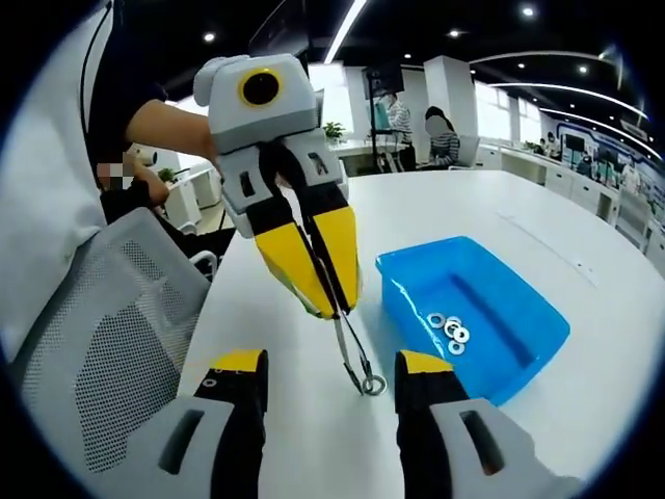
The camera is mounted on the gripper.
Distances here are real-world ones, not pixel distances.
The spot at pixel (472, 145) to the spot at pixel (182, 256), how far?

Around 256.5cm, point to point.

Along the optical axis, what's the offset from the spot at pixel (477, 332) to the spot at pixel (182, 256)?

That's about 9.4cm.

Nearer to camera: the spot at pixel (399, 329), or the spot at pixel (326, 420)?

That's the spot at pixel (326, 420).

Tell me if the spot at pixel (214, 203) is farther away than the spot at pixel (472, 145).

Yes

Estimate how far from the lens the spot at pixel (497, 125) is.

I'd say 349.0cm.

Please give distance of the spot at pixel (497, 125) from the spot at pixel (399, 329).

roughly 600.6cm

